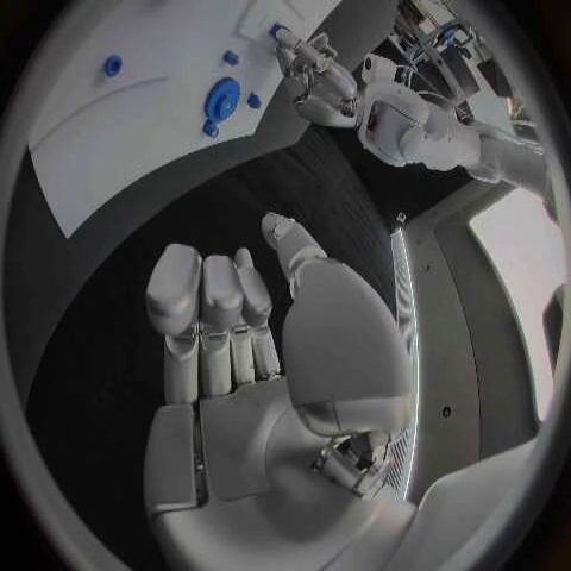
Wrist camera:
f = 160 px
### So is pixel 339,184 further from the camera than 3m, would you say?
No.

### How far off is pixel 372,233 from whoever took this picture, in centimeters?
Its depth is about 171.0cm.

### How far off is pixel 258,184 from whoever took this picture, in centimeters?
Roughly 91.1cm from the viewpoint.

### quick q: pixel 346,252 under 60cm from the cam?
No.

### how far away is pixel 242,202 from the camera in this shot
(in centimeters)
Approximately 81.3cm.

